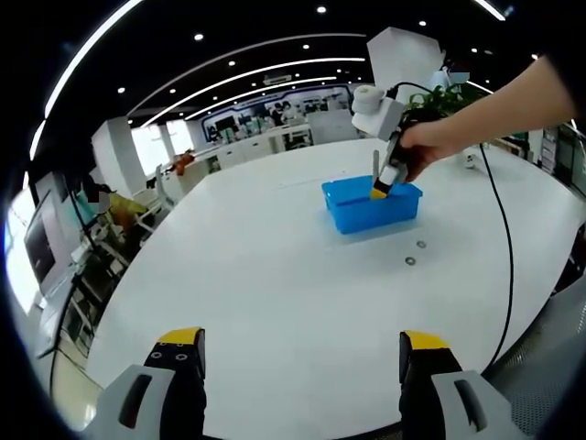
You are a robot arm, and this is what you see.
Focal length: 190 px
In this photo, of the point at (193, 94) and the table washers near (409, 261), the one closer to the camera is the table washers near (409, 261).
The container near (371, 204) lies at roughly 12 inches from the camera.
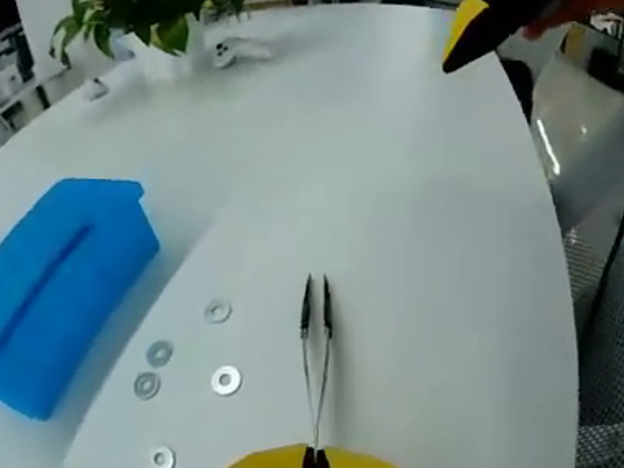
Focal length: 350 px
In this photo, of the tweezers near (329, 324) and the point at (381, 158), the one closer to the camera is the tweezers near (329, 324).
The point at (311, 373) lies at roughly 6 inches from the camera.
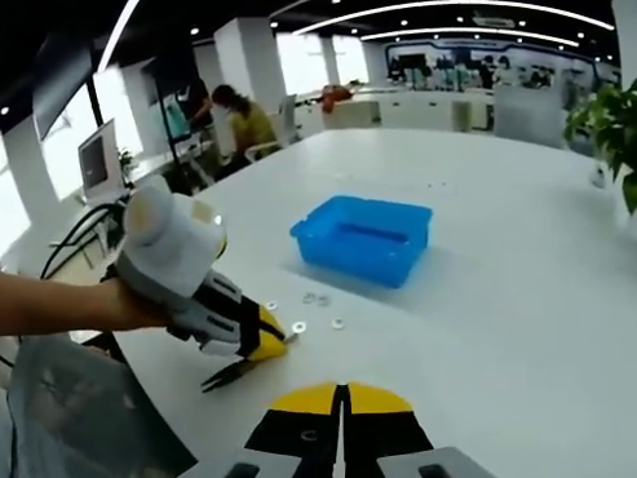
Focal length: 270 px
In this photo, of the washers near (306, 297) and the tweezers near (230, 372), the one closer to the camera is the tweezers.
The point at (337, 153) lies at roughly 34 inches from the camera.
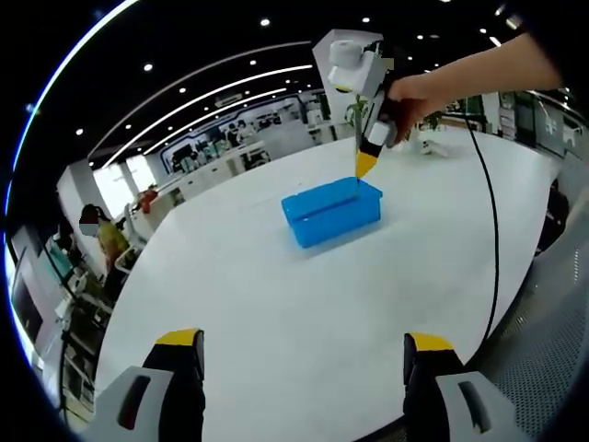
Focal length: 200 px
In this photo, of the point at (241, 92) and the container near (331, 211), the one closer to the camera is the container near (331, 211).
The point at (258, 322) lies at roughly 9 inches from the camera.
